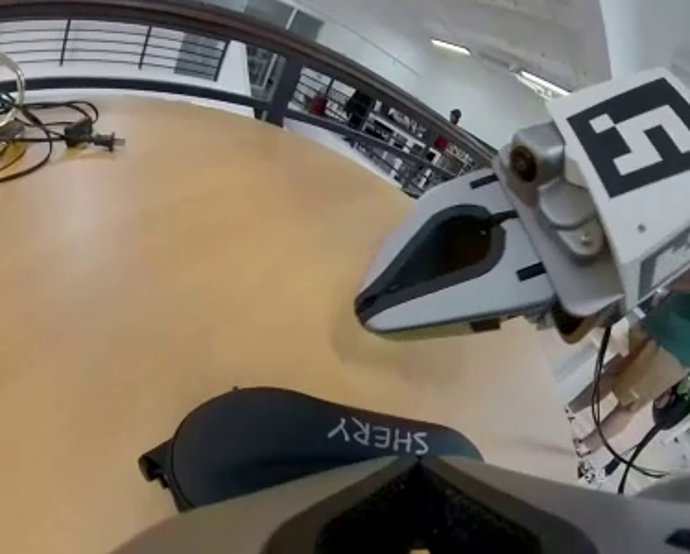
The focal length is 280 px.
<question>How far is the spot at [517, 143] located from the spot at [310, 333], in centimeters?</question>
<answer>around 18.8 centimeters</answer>
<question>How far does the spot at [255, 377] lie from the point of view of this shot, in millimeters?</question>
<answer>around 173 millimeters</answer>
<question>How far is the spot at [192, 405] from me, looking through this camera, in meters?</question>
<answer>around 0.145 meters</answer>
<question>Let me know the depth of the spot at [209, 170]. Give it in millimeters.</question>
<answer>around 371 millimeters</answer>
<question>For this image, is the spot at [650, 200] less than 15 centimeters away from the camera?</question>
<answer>yes</answer>
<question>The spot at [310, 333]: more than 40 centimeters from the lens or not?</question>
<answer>no</answer>
